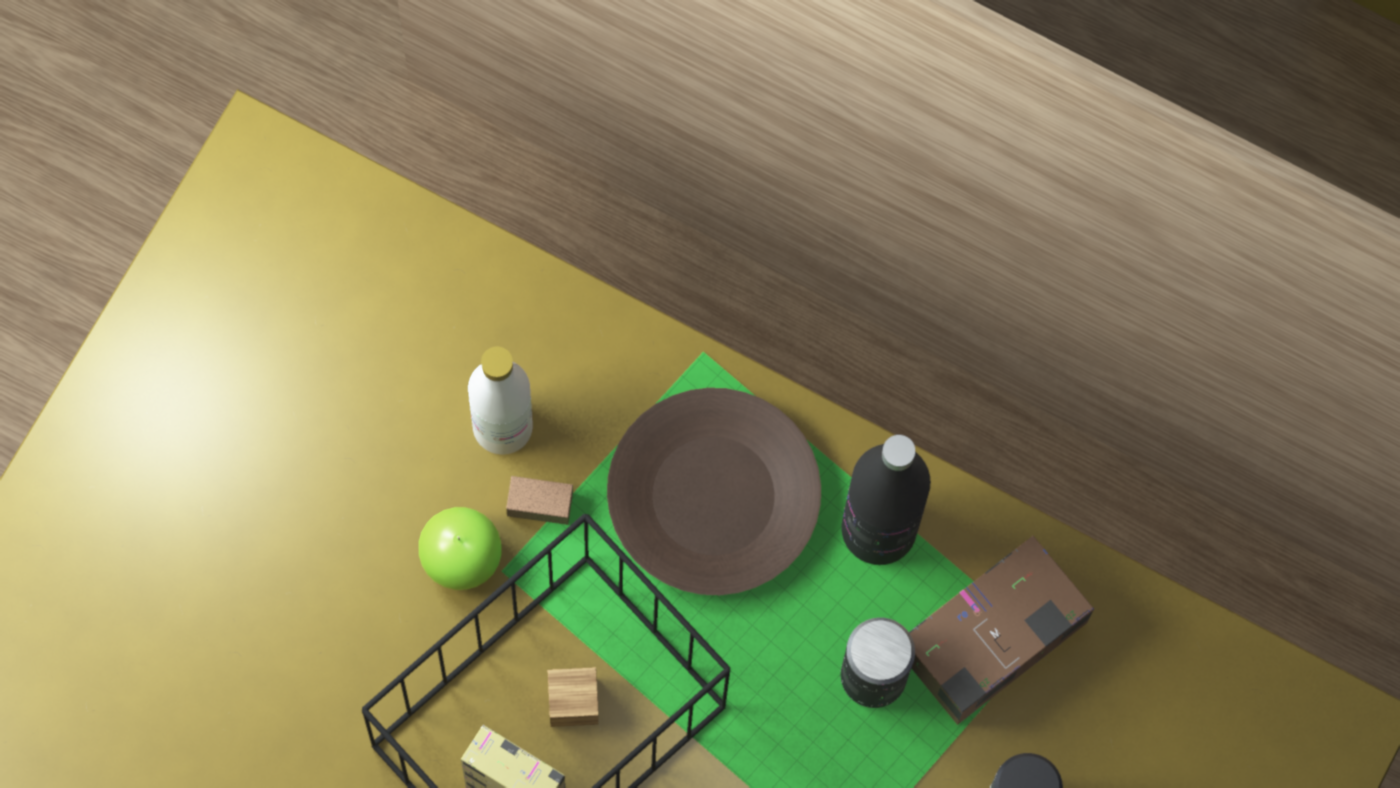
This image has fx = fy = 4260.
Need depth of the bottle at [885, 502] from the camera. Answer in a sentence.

The bottle at [885, 502] is at a depth of 404 cm.

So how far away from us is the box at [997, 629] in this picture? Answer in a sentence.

The box at [997, 629] sits 416 cm from the camera.

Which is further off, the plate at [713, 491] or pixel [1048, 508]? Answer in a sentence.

In terms of distance to the camera, between the plate at [713, 491] and pixel [1048, 508] the larger belongs to pixel [1048, 508].

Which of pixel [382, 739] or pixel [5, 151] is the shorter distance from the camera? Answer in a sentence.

From the camera's viewpoint, the closer of pixel [382, 739] and pixel [5, 151] is pixel [382, 739].

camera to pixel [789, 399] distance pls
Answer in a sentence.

From the lens, pixel [789, 399] is about 429 cm away.

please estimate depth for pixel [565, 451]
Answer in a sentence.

The estimated depth of pixel [565, 451] from the camera is 427 cm.

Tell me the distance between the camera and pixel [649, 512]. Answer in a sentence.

The image puts pixel [649, 512] at a depth of 425 cm.

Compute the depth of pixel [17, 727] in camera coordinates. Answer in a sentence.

Pixel [17, 727] is at a depth of 418 cm.

